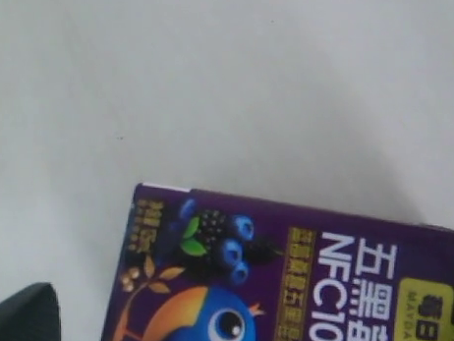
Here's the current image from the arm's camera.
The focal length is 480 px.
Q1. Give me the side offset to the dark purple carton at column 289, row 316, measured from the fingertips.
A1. right 0.6 centimetres

